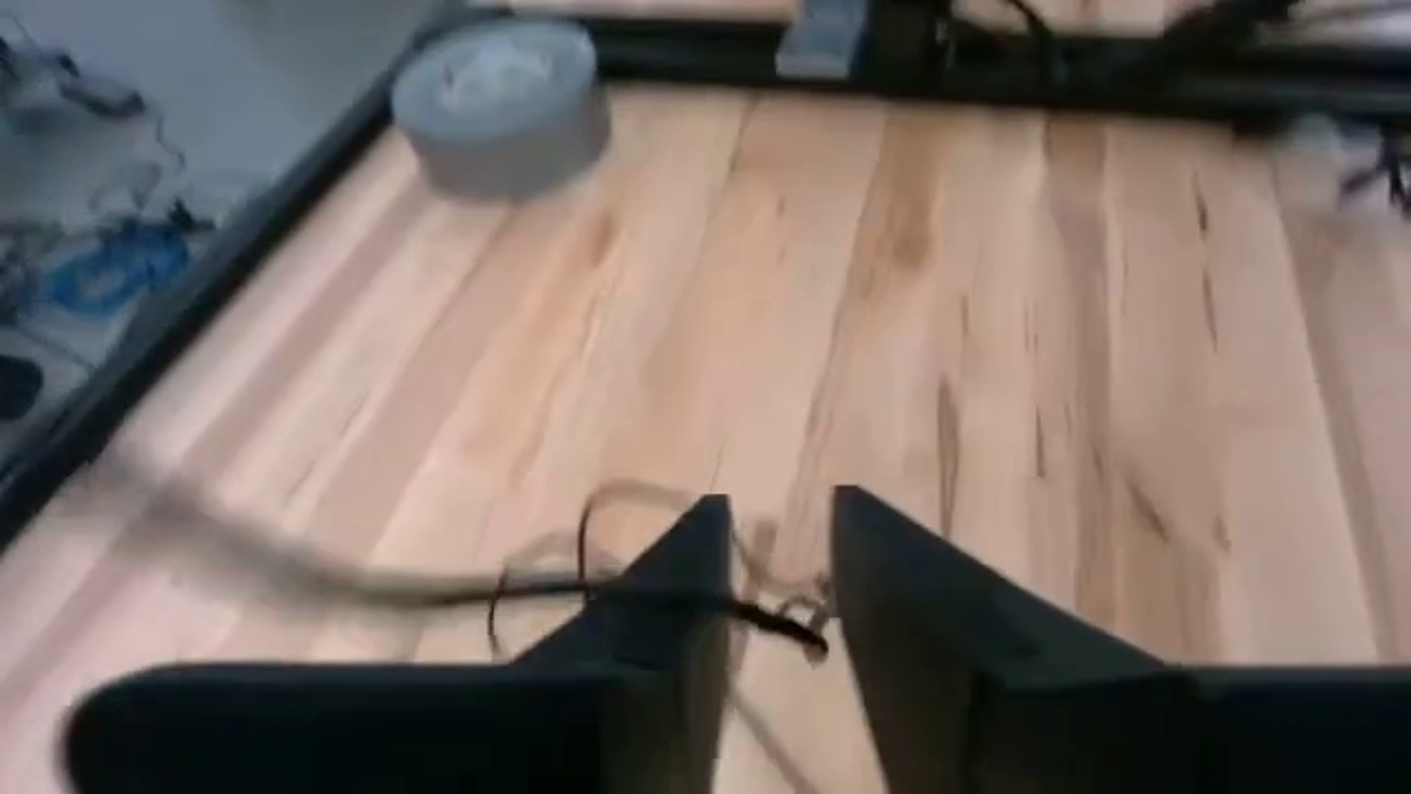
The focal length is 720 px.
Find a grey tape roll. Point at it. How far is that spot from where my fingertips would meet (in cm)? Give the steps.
Where the fingertips would meet: pixel (777, 528), depth ≈ 11.0 cm
Grey tape roll: pixel (501, 120), depth ≈ 43.5 cm
Ahead = object depth - fingertip depth = 43.5 - 11.0 = 32.5 cm
Right of the fingertips ≈ -13.8 cm
Down from the fingertips ≈ -19.2 cm
Straight-line distance = √(ahead² + right² + down²) = √(32.5² + (-13.8)² + (-19.2)²) = 40.2 cm
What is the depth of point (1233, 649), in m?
0.263
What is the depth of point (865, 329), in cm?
37.1
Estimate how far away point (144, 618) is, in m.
0.313
